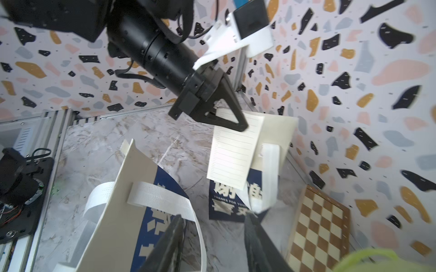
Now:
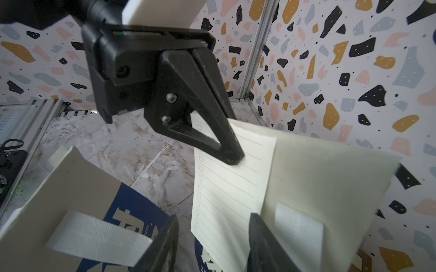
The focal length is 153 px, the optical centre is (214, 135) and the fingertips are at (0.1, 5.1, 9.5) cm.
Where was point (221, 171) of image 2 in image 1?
[233, 136]
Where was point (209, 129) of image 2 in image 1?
[231, 115]
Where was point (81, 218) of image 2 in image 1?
[146, 185]
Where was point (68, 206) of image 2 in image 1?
[133, 180]
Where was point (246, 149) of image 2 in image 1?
[249, 123]
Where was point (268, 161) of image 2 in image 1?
[260, 126]
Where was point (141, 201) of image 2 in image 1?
[170, 180]
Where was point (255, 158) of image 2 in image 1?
[253, 126]
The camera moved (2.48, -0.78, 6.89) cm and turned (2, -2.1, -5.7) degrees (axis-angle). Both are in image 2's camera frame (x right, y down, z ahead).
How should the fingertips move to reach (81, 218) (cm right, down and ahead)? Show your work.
Match in image 1: (146, 185)
Lens distortion: small
Corrected for the turn = (146, 185) rotated by (-2, 2.1, 5.7) degrees = (147, 183)
Shift in x = 147 - 81 = 66 px
Pixels from centre = 147 - 214 = -67 px
Depth = (focal length · move right - pixels from centre · move ahead) / shift = (153 · 2.48 - (-67) · 6.89) / 66 = (379.44 - (-461.63)) / 66 = 841.07 / 66 = 12.7 cm
Right of the camera ≈ -11.1 cm
Down from the camera ≈ 6.5 cm
From the fingertips = (right, down, depth) - fingertips = (-11.1, 6.5, 12.7) - (0.1, 5.1, 9.5) = (-11.2, 1.4, 3.2) cm
Between the fingers? no
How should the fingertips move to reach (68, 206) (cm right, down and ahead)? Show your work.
Match in image 1: (133, 180)
Lens distortion: small
Corrected for the turn = (133, 180) rotated by (-2, 2.1, 5.7) degrees = (135, 177)
Shift in x = 135 - 68 = 67 px
Pixels from centre = 135 - 214 = -79 px
Depth = (focal length · move right - pixels from centre · move ahead) / shift = (153 · 2.48 - (-79) · 6.89) / 67 = (379.44 - (-544.31)) / 67 = 923.75 / 67 = 13.8 cm
Right of the camera ≈ -13.3 cm
Down from the camera ≈ 6.0 cm
From the fingertips = (right, down, depth) - fingertips = (-13.3, 6.0, 13.8) - (0.1, 5.1, 9.5) = (-13.4, 0.9, 4.3) cm
Between the fingers? no
